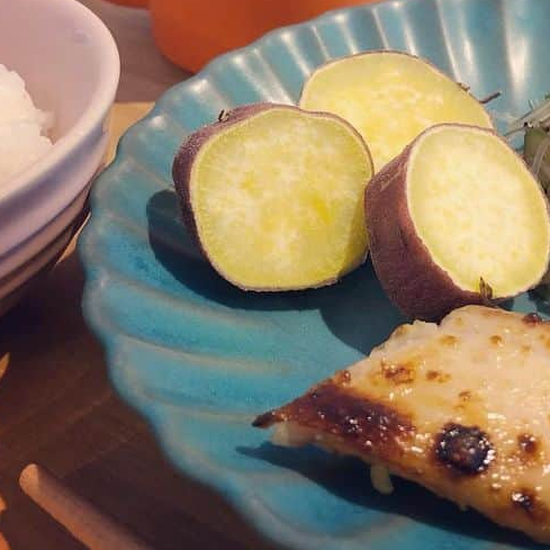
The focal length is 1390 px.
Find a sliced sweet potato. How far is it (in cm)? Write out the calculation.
Location: (275, 195)
Endpoints: (182, 146), (364, 243)
Size in pixels = sqrt((364 - 182)**2 + (243 - 146)**2) = 206 px
Real size ~ 4.3 cm
Depth = focal length * real size / size in pixels = 1390 * 4.3 / 206 = 29.0 cm
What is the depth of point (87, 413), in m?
0.273
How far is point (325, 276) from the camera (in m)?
0.288
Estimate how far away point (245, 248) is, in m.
0.286
